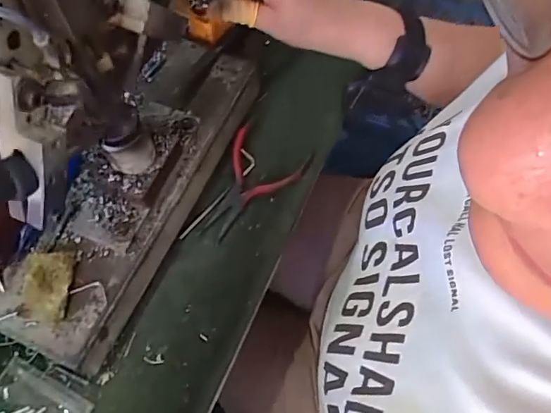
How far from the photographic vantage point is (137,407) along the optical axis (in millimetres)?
383

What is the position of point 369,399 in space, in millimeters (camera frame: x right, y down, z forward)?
(55, 113, 290)

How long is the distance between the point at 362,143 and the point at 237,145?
0.259 m

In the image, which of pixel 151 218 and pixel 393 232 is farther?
pixel 151 218

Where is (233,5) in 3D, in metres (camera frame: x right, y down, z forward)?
(-0.035, -0.170, 0.419)

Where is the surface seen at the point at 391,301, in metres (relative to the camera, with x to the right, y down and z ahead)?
(0.076, 0.062, 0.324)

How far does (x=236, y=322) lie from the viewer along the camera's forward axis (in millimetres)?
411

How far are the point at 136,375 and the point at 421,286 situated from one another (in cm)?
23.2

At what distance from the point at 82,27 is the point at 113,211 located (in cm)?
17.0

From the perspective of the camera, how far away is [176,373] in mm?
389

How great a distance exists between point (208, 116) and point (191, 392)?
0.227 m

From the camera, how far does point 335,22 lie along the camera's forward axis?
1.380 feet

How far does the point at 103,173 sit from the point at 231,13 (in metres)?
0.174

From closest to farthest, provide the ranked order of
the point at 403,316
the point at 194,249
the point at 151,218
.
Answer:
the point at 403,316
the point at 151,218
the point at 194,249

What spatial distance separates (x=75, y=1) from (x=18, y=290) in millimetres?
232

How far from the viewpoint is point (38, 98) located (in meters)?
0.258

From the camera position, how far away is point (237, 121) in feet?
1.478

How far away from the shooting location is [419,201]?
33.4 cm

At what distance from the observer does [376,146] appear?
0.671 meters

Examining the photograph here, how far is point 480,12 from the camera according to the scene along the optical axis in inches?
32.78

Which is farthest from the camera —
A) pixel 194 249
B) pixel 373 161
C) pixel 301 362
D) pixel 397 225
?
pixel 373 161

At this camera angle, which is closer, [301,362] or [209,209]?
[209,209]

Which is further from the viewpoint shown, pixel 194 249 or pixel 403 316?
pixel 194 249
